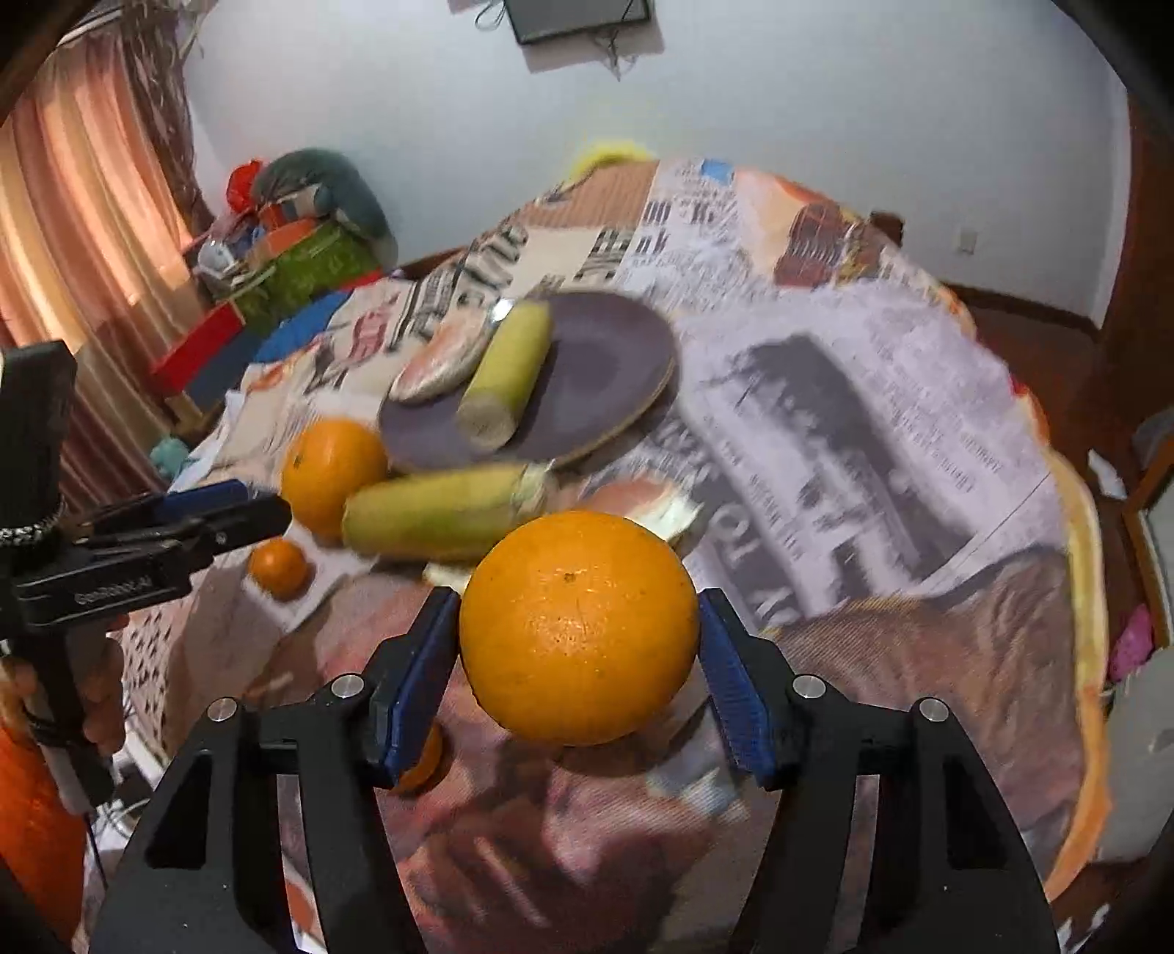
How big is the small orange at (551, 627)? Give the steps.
Actual size ~ 5.7 cm
Edge pixels: (459, 627), (698, 627)
Size in pixels = 698 - 459 = 239 px
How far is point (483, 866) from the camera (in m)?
0.104
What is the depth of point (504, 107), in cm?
105.1
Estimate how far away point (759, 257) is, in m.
0.359
